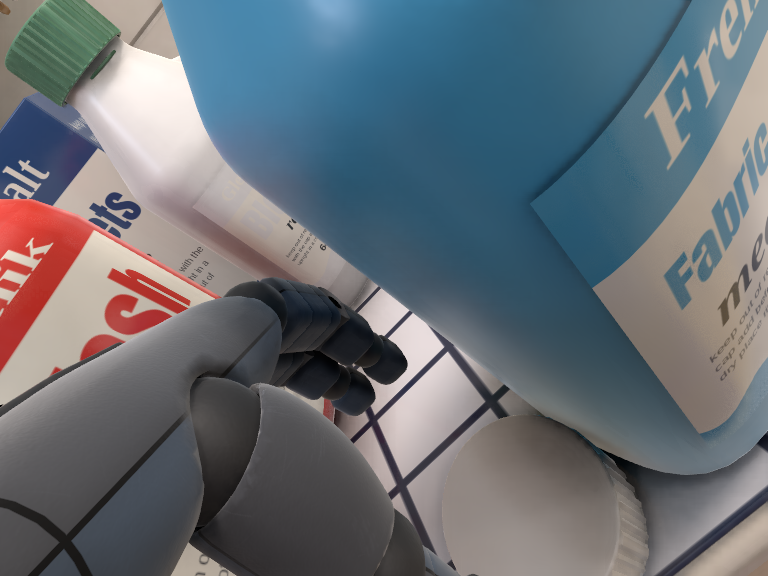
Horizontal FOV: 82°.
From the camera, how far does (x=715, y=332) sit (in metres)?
0.105

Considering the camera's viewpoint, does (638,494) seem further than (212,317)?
Yes

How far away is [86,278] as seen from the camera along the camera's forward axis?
200 millimetres

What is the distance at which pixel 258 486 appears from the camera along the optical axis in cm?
6.5

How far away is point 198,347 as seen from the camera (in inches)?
3.01

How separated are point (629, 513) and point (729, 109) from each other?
5.57 inches

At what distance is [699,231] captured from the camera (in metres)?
0.087

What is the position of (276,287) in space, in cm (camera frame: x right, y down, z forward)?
(-3.1, 0.0, 12.4)

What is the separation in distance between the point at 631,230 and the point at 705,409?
0.079m

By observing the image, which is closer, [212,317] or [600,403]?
[212,317]

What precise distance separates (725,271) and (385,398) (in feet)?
0.745

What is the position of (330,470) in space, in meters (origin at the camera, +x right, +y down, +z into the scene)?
(-0.009, 0.030, 0.072)

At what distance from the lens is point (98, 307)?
198 millimetres

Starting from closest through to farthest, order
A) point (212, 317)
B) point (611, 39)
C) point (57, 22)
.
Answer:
point (611, 39) → point (212, 317) → point (57, 22)

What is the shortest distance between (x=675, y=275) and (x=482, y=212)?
0.157 ft

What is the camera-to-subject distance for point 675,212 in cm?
8.0

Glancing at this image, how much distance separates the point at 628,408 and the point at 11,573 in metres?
0.131

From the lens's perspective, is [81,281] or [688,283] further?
[81,281]

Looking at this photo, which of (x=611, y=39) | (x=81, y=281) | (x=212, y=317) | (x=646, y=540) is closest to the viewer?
(x=611, y=39)

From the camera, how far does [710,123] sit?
79 millimetres

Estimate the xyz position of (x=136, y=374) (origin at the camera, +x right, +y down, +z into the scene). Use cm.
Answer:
(-3.6, 1.2, 6.3)

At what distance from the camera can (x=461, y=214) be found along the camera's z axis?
7.0 cm

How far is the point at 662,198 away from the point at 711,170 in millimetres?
16
